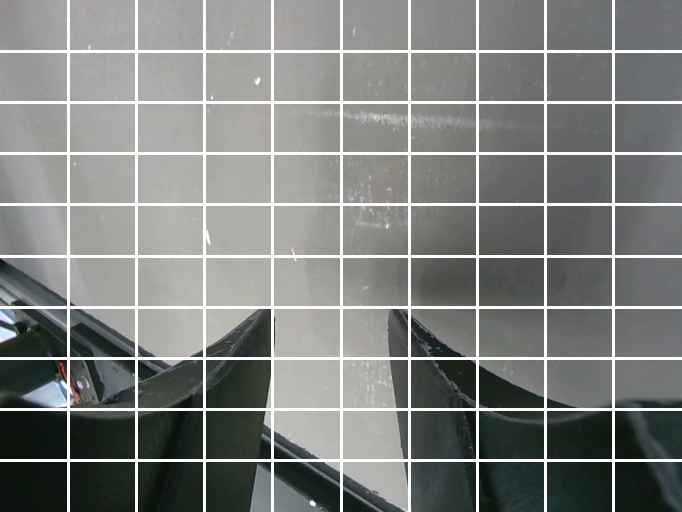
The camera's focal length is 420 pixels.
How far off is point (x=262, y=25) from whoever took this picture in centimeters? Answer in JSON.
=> {"answer_cm": 15.2}
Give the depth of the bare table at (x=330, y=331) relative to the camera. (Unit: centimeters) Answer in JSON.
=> {"answer_cm": 18.8}
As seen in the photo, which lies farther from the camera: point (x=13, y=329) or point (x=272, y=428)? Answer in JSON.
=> {"answer": "point (x=13, y=329)"}
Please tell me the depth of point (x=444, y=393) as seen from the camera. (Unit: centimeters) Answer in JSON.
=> {"answer_cm": 7.7}
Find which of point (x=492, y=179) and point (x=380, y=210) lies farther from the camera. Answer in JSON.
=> {"answer": "point (x=380, y=210)"}
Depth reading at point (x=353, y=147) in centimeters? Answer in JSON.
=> {"answer_cm": 14.7}
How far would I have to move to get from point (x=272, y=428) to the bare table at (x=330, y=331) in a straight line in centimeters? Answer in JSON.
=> {"answer_cm": 10.1}
